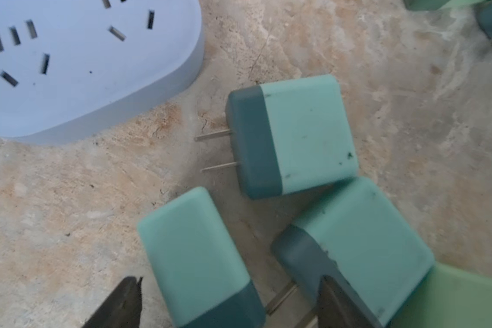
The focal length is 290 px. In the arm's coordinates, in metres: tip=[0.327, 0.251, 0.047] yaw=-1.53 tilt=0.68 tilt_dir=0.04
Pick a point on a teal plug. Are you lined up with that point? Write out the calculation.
Teal plug: pixel (202, 274)
Where the gripper would land if it went straight down: (217, 294)
Offset right in the picture ~ -0.005 m
Offset up in the picture ~ 0.007 m
Picture right, in the arm's axes = (cos(yaw), sin(yaw)) = (cos(-1.53), sin(-1.53)) = (0.041, -0.999)
Picture up, in the arm's axes = (-sin(yaw), cos(yaw)) = (0.999, 0.041)
Move = offset right * picture right + offset up * picture up = -0.005 * (0.041, -0.999) + 0.007 * (0.999, 0.041) = (0.007, 0.005) m
Target = tip + move = (0.327, 0.251) + (0.007, 0.005) = (0.334, 0.256) m
Distance to move = sqrt(0.007**2 + 0.005**2) = 0.009 m
Lined up (within 0.02 m)? 0.009 < 0.02, so yes
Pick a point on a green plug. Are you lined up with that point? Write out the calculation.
Green plug: pixel (468, 315)
Where the gripper would land if it went straight down: (217, 294)
Offset right in the picture ~ 0.092 m
Offset up in the picture ~ -0.010 m
Picture right, in the arm's axes = (cos(yaw), sin(yaw)) = (cos(-1.53), sin(-1.53)) = (0.041, -0.999)
Picture up, in the arm's axes = (-sin(yaw), cos(yaw)) = (0.999, 0.041)
Move = offset right * picture right + offset up * picture up = 0.092 * (0.041, -0.999) + (-0.010) * (0.999, 0.041) = (-0.006, -0.092) m
Target = tip + move = (0.327, 0.251) + (-0.006, -0.092) = (0.321, 0.159) m
Distance to move = sqrt((-0.006)**2 + (-0.092)**2) = 0.092 m
Lined up (within 0.02 m)? 0.092 >= 0.02, so no
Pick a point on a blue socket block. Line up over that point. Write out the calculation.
Blue socket block: pixel (59, 1)
Where the gripper would land if it went straight down: (217, 294)
Offset right in the picture ~ -0.061 m
Offset up in the picture ~ 0.098 m
Picture right, in the arm's axes = (cos(yaw), sin(yaw)) = (cos(-1.53), sin(-1.53)) = (0.041, -0.999)
Picture up, in the arm's axes = (-sin(yaw), cos(yaw)) = (0.999, 0.041)
Move = offset right * picture right + offset up * picture up = -0.061 * (0.041, -0.999) + 0.098 * (0.999, 0.041) = (0.095, 0.065) m
Target = tip + move = (0.327, 0.251) + (0.095, 0.065) = (0.422, 0.316) m
Distance to move = sqrt(0.095**2 + 0.065**2) = 0.115 m
Lined up before the move (within 0.02 m)? 0.115 >= 0.02, so no
